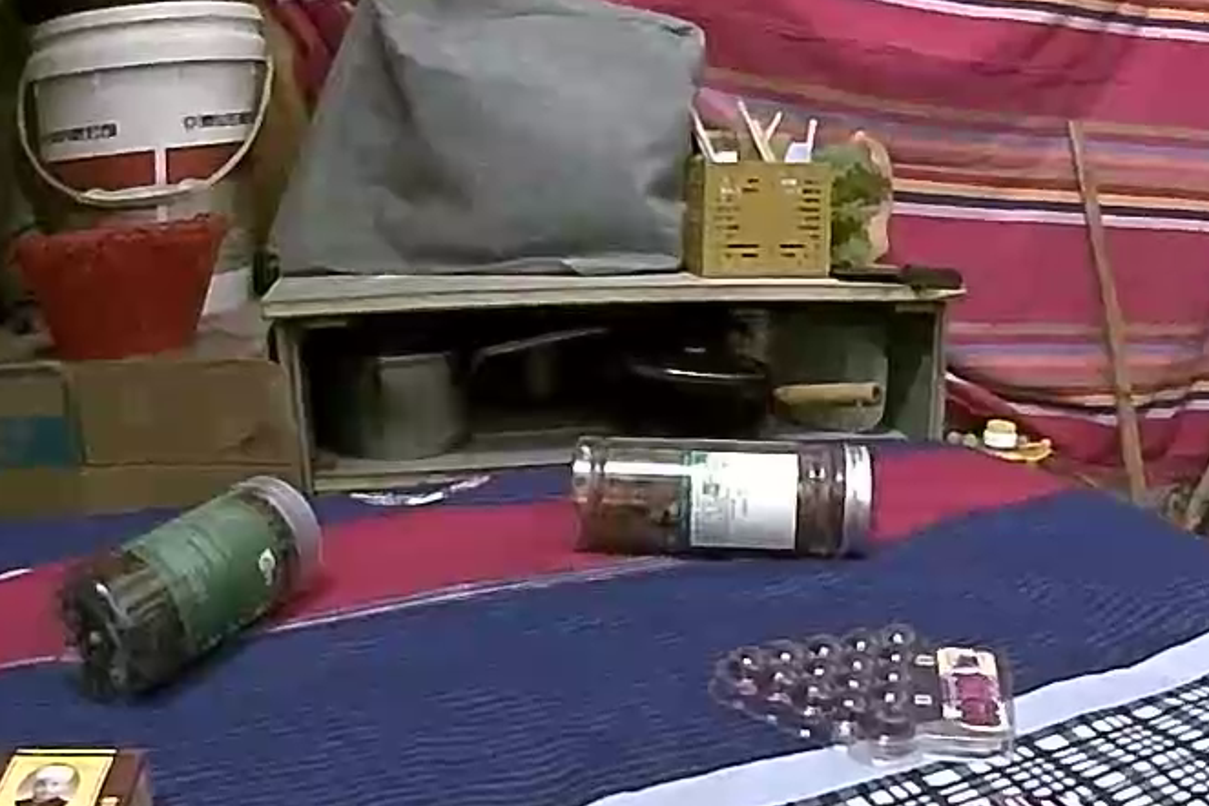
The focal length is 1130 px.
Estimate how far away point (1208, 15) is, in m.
1.713
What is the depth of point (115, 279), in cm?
96.0
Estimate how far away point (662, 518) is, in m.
0.562
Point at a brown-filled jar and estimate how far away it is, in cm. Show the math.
Pixel: (640, 498)
Opposite edges: (573, 497), (872, 499)
Size in pixels = √((872 - 573)² + (499 - 497)²) = 299 px
True size ≈ 14.9 cm
Distance from the camera = focal length · true size / size in pixels = 1130 · 14.9 / 299 = 56.3 cm
